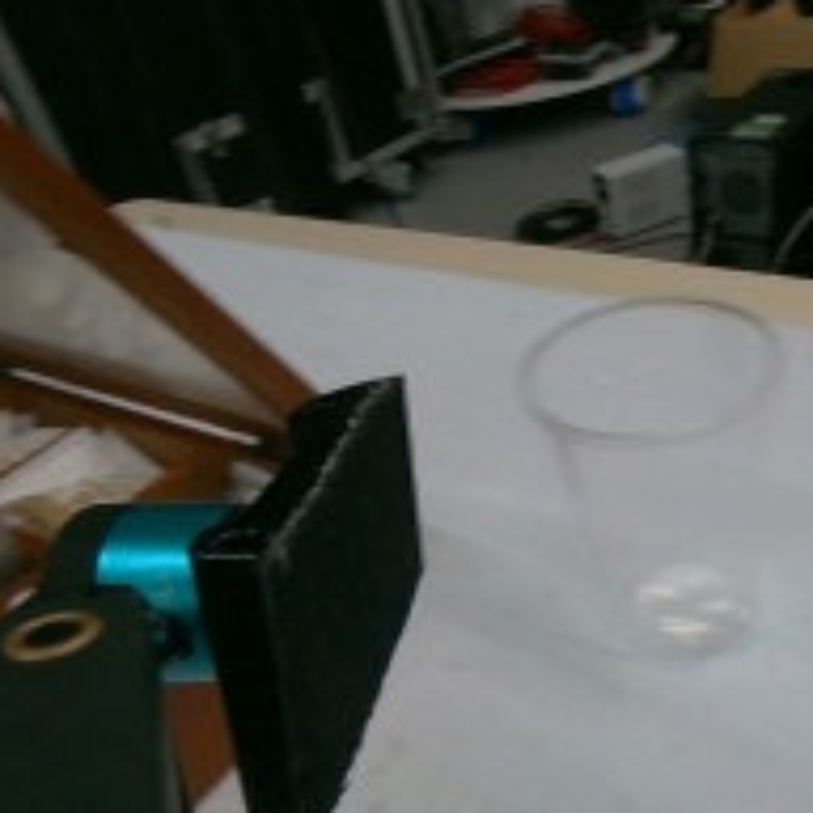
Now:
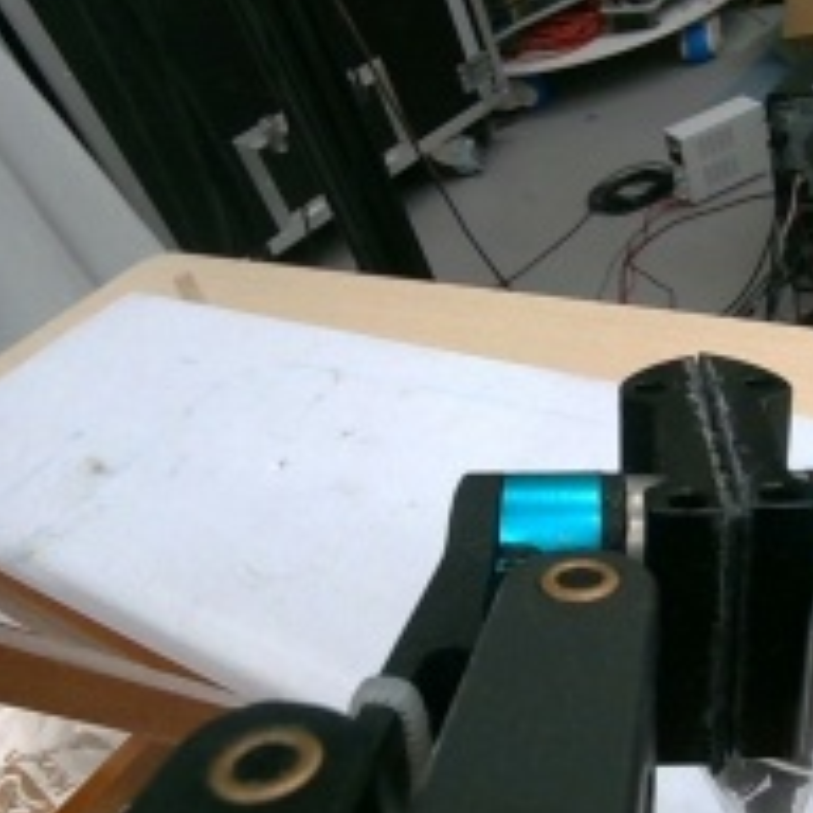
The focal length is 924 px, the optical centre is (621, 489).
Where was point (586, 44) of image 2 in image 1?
[522, 87]
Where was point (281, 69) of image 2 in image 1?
[241, 76]
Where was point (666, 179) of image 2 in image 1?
[592, 215]
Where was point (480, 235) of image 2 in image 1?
hidden
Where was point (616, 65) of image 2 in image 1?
[549, 110]
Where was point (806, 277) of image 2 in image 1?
hidden
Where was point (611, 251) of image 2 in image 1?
hidden
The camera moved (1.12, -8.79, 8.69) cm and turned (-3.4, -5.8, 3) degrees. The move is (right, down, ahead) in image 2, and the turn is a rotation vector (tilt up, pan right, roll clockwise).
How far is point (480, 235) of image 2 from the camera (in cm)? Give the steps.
Match in image 1: hidden, so can't triangulate
Depth by eye ≈ 213.3 cm
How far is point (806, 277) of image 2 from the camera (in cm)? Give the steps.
Match in image 1: hidden, so can't triangulate
Depth by eye ≈ 161.2 cm
